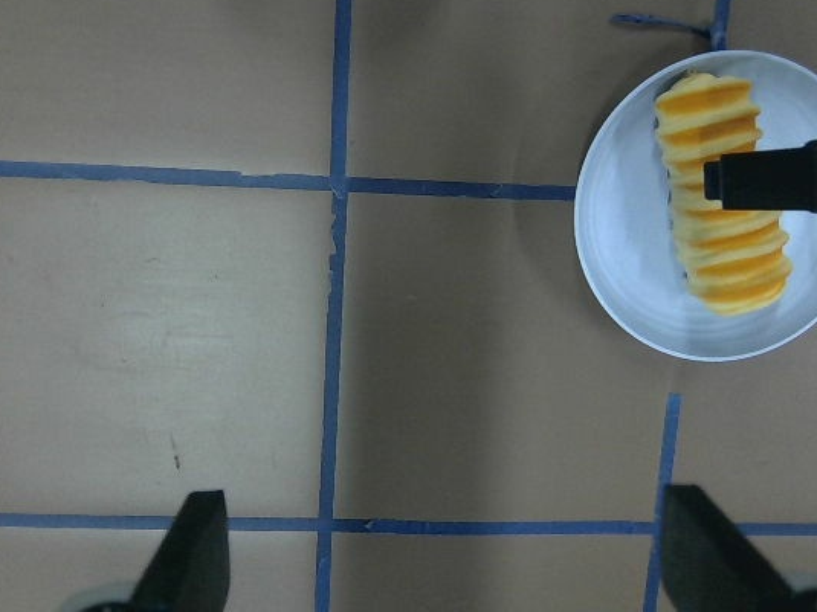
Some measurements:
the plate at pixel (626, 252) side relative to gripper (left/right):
right
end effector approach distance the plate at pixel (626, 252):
0.324 m
